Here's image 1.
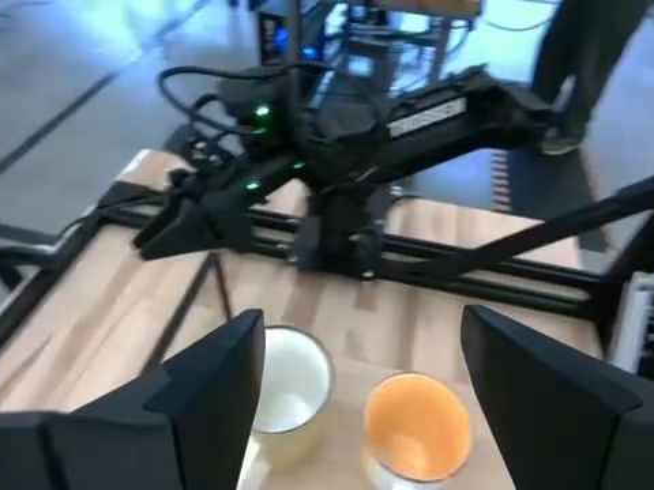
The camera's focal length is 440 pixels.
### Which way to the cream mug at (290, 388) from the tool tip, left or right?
To reach the cream mug at (290, 388), the hand has to go left.

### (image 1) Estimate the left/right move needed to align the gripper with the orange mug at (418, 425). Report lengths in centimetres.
The left-right offset of the orange mug at (418, 425) with respect to the end effector is 7.0cm to the right.

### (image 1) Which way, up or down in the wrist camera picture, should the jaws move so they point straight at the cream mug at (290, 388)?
For the fingers to point right at the cream mug at (290, 388), the wrist-cam view says move down.

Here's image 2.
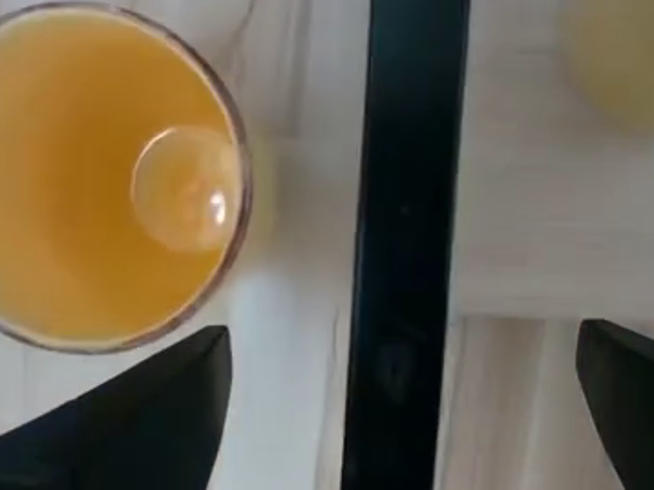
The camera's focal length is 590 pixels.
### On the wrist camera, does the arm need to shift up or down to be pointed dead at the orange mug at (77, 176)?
To face the orange mug at (77, 176) head-on, the arm should shift in its camera frame up.

